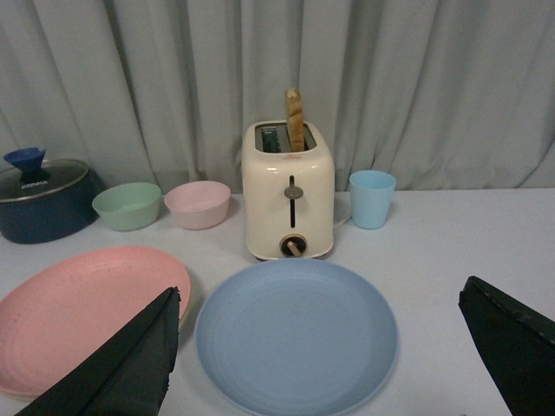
Q1. Question for the scene: gripper goes 30 centimeters ahead in its facing direction — is the light blue plate at (296,334) still beyond it?
A1. No.

Q2. Identify whether the pink plate at (70,308) is left or right of the gripper in the image.
A2. Left.

Q3. What's the approach-axis offset to the pink plate at (70,308) from the fingertips?
A3. ~24.3 centimeters.

